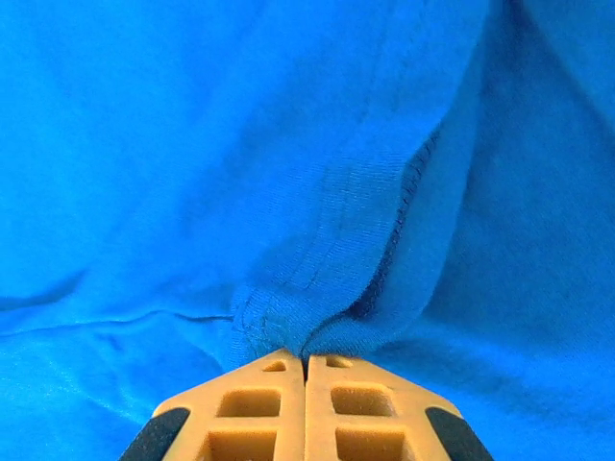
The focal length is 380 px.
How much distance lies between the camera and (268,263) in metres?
0.11

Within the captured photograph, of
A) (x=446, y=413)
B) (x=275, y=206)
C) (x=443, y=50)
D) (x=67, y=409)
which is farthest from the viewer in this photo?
(x=67, y=409)

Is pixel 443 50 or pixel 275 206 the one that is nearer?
pixel 443 50

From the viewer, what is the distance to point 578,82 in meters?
0.09

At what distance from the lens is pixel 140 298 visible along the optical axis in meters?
0.13

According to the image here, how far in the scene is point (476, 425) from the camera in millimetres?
107

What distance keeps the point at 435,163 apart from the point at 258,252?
0.181ft

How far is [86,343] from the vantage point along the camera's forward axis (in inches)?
5.59

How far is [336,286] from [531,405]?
0.06 metres

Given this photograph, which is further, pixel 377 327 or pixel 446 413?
pixel 377 327

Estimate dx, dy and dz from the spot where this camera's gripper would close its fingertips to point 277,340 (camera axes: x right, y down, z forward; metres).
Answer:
(-0.008, -0.005, 0.003)

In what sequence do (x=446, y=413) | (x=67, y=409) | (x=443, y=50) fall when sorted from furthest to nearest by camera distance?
(x=67, y=409) > (x=443, y=50) > (x=446, y=413)

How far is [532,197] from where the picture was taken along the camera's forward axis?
0.309 ft

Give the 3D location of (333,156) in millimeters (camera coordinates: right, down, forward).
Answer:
(8, -19, 100)

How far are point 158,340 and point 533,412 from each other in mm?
119

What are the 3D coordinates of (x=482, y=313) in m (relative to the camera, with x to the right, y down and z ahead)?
(0.048, 0.023, 0.102)

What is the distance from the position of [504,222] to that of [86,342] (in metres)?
0.15

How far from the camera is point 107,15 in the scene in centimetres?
11.4

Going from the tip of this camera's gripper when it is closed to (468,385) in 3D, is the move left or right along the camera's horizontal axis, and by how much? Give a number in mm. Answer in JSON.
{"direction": "right", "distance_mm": 45}

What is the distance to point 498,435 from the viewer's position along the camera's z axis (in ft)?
0.35

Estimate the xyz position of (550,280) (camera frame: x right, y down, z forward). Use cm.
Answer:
(6.3, 1.4, 9.7)

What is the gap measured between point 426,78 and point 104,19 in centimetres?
9.7

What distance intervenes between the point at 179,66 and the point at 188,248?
5.6cm

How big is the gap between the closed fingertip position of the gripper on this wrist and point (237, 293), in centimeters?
3.2

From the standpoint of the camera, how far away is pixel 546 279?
9.7 centimetres

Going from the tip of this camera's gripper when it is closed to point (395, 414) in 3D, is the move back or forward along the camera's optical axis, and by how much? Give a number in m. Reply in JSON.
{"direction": "back", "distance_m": 0.030}
